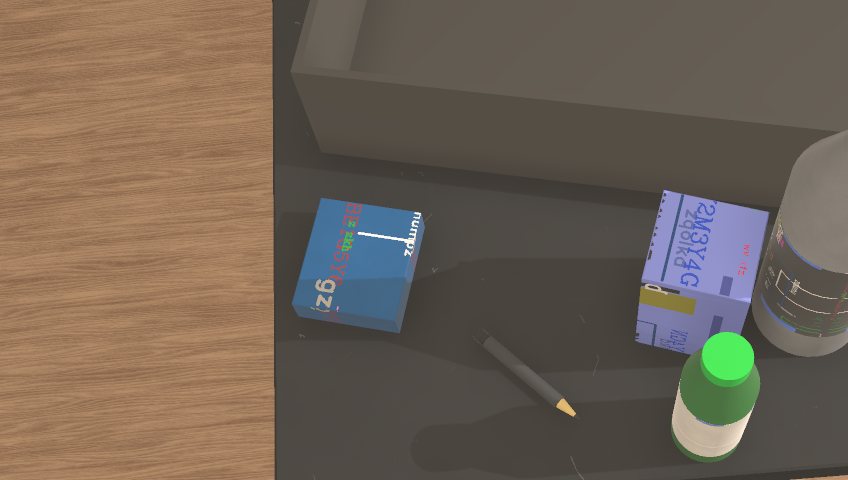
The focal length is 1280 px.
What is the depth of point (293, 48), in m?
1.06
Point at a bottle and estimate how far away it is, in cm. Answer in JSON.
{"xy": [715, 398], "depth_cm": 77.2}
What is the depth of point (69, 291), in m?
1.84
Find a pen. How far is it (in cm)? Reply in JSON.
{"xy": [523, 372], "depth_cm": 91.1}
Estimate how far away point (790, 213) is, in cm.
75.8
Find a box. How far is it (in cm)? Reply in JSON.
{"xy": [698, 271], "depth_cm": 81.1}
